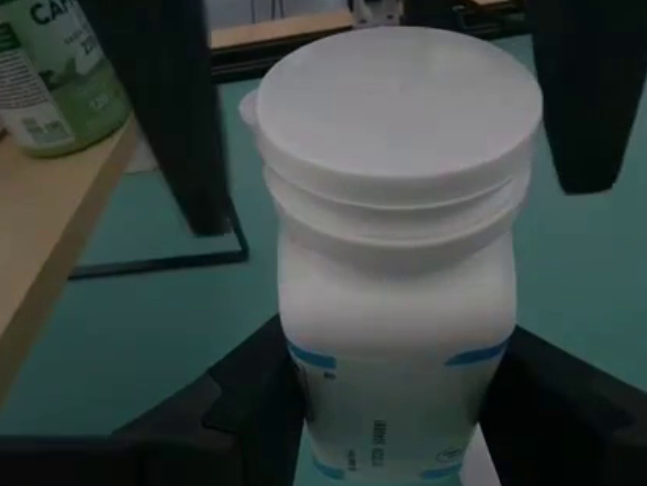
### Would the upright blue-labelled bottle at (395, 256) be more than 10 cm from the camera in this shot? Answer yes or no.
No

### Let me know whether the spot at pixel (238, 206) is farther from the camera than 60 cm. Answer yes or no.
No

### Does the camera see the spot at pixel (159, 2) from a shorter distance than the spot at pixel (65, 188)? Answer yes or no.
Yes

